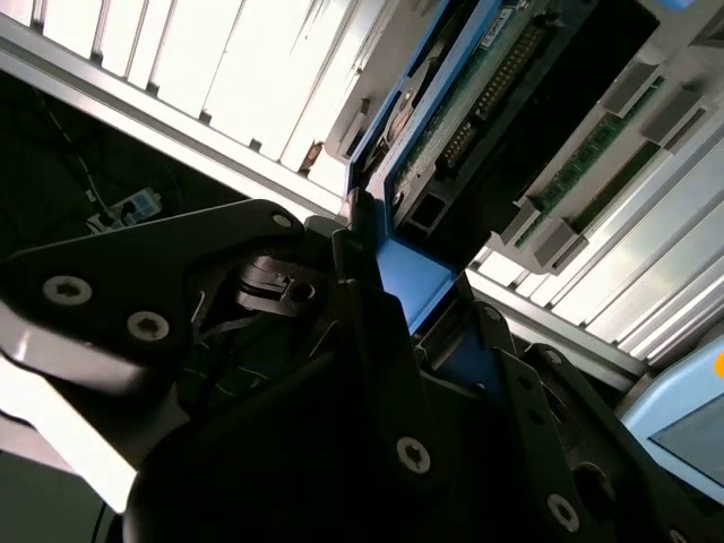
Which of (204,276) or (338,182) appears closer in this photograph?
(204,276)

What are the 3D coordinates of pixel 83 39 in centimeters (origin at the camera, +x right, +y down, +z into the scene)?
(-18.6, -15.5, 29.6)

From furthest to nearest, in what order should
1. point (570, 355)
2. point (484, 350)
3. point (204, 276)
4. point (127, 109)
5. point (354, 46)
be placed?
point (570, 355)
point (127, 109)
point (354, 46)
point (484, 350)
point (204, 276)

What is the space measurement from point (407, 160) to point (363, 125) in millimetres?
170

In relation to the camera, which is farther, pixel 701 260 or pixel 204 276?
pixel 701 260

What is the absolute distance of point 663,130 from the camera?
288 millimetres

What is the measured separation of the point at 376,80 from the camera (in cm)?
29.8

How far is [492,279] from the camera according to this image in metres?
0.38

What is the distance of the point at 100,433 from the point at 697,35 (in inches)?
14.30

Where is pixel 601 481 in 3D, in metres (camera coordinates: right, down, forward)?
(0.050, 0.044, 0.092)

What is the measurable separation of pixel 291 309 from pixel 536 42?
8.4cm

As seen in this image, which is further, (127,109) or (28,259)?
(127,109)

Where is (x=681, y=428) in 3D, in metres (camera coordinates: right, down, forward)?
(0.297, 0.147, 0.410)

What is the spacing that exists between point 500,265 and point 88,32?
34.4 cm

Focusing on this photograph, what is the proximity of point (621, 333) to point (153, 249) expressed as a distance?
1.395 ft

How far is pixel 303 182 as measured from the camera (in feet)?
1.12

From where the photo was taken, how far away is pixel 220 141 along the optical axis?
329 mm

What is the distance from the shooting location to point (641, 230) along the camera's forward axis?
35.0 cm

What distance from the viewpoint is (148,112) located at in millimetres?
320

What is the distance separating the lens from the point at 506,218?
4.57 inches

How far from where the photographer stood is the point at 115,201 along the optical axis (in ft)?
4.07

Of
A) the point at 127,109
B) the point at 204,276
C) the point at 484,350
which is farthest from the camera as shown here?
the point at 127,109

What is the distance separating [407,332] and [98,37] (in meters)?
0.32
